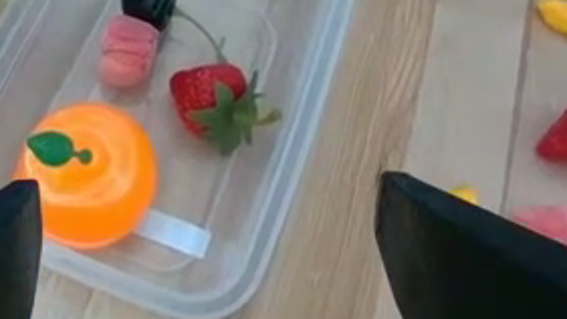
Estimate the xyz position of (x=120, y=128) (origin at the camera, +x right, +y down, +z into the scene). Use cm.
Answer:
(-5.9, -1.1, 23.1)

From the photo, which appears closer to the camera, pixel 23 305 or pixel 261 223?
pixel 23 305

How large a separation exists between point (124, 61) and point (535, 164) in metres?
0.190

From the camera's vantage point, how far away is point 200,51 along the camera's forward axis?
0.301 metres

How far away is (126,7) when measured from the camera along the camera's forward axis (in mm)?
282

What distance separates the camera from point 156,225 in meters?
0.271

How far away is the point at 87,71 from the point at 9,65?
0.055 m

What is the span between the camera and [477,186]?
0.313m

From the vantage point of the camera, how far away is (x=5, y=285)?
83 mm

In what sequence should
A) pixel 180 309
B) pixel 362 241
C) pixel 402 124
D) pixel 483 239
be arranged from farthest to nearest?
pixel 402 124, pixel 362 241, pixel 180 309, pixel 483 239

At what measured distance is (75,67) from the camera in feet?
0.928

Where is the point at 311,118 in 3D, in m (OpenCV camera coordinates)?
(0.009, -0.015, 0.246)

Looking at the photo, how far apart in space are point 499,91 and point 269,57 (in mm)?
109

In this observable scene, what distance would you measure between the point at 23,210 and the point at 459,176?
0.821ft

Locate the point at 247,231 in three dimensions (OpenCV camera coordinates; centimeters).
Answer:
(-1.6, 2.9, 27.9)

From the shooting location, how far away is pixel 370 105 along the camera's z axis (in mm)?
313

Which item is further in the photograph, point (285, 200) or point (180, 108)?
point (180, 108)

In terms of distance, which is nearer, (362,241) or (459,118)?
(362,241)

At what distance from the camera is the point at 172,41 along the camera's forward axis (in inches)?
11.76

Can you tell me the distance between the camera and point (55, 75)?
11.00 inches

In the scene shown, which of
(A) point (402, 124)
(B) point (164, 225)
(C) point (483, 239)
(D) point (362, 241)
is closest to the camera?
(C) point (483, 239)

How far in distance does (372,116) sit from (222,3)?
87 mm
